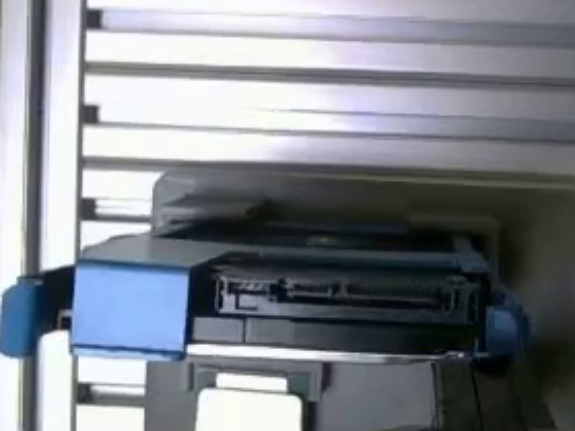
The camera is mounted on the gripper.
(1) Estimate how far from the lens the disk near (332, 297) is. Give it in cm.
Solution: 19.1 centimeters
(2) i need the depth for point (361, 166)
Give it in cm.
Solution: 34.0 centimeters
(3) Between the disk near (332, 297) and point (547, 159), what's the distance? Give it in cm.
Solution: 17.1 centimeters
(4) Estimate how far from the lens point (322, 262) is. Give it in cm.
Solution: 20.7 centimeters
